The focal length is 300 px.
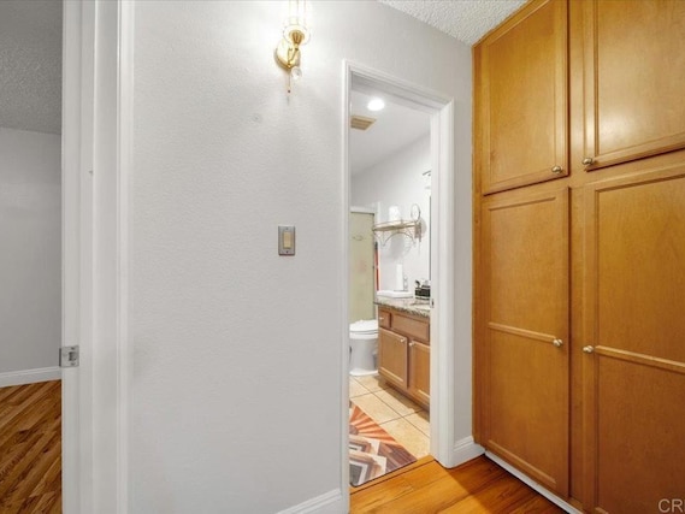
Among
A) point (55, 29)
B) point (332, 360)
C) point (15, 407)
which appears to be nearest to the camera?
point (332, 360)

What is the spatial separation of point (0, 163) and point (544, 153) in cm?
442

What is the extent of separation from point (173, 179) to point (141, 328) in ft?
1.75

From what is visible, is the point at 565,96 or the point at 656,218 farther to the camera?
the point at 565,96

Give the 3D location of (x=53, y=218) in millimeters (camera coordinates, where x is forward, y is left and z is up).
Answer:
(2970, 2929, 389)

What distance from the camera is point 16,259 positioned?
2.83 meters

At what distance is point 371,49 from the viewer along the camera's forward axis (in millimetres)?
1481

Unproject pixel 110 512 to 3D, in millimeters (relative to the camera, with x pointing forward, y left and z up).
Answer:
(927, 732, -802)

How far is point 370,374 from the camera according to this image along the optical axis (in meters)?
3.08

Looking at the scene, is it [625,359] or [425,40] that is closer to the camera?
[625,359]

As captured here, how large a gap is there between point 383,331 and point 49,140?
382cm

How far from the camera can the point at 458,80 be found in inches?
69.8

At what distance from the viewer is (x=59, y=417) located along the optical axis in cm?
233

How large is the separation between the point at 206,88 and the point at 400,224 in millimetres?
2479

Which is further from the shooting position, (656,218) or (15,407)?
(15,407)

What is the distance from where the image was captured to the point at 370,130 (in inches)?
119

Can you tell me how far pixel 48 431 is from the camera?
208 centimetres

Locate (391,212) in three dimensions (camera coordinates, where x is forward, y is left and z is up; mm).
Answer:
(3419, -550, 504)

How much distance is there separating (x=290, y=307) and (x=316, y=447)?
2.08 ft

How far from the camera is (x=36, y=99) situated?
2.32 meters

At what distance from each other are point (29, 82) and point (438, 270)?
3107mm

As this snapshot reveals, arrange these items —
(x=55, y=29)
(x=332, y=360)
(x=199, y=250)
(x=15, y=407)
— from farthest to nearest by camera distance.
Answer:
1. (x=15, y=407)
2. (x=55, y=29)
3. (x=332, y=360)
4. (x=199, y=250)

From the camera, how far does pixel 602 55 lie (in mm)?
1260
